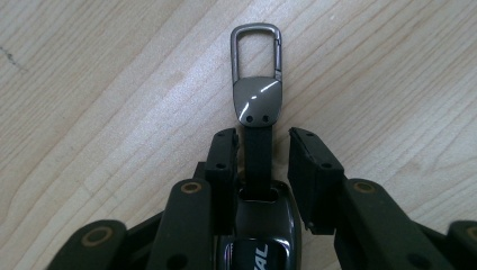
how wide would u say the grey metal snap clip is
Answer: About 2.1 centimetres
